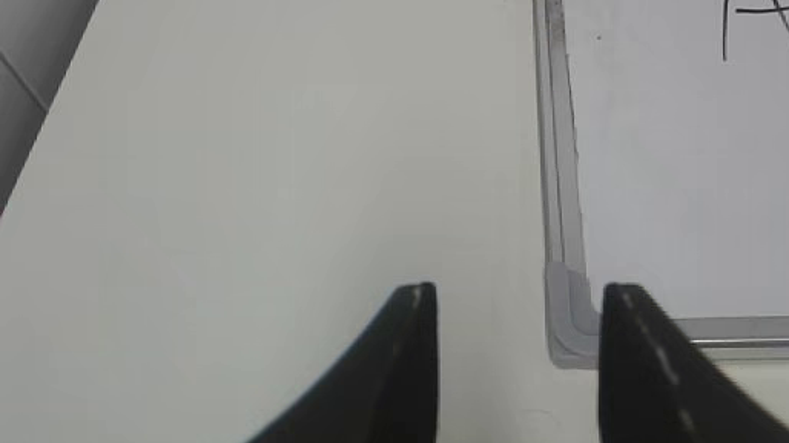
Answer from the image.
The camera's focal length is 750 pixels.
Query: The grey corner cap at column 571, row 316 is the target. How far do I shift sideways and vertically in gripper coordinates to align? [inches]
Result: 1.3 inches to the right, then 5.1 inches down.
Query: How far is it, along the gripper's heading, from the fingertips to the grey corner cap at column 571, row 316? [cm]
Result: Roughly 20.4 centimetres.
